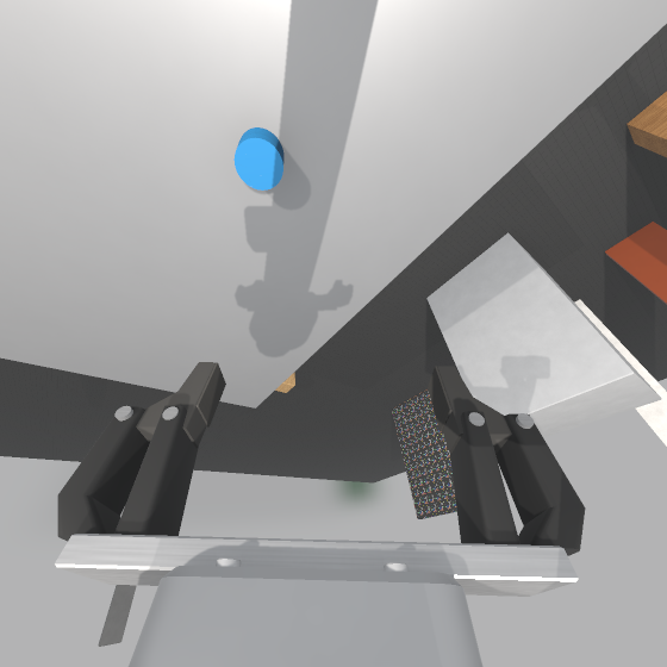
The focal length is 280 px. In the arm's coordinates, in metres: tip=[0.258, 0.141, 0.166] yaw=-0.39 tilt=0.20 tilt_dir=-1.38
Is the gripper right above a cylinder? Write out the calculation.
Cylinder: pixel (260, 159)
Spot straight below the gripper: (308, 161)
Offset right in the picture ≈ -0.039 m
Offset up in the picture ≈ 0.011 m
Picture right, in the arm's axes = (cos(yaw), sin(yaw)) = (cos(-0.39), sin(-0.39)) = (0.925, -0.380)
Picture up, in the arm's axes = (-sin(yaw), cos(yaw)) = (0.380, 0.925)
Move = offset right · picture right + offset up · picture up = -0.039 · (0.925, -0.380) + 0.011 · (0.380, 0.925) = (-0.032, 0.025) m
New position = tip + move = (0.258, 0.141) + (-0.032, 0.025) = (0.226, 0.166) m
Distance to move = √((-0.032)² + 0.025²) = 0.041 m
Lined up (within 0.02 m)? 0.041 ≥ 0.02, so no
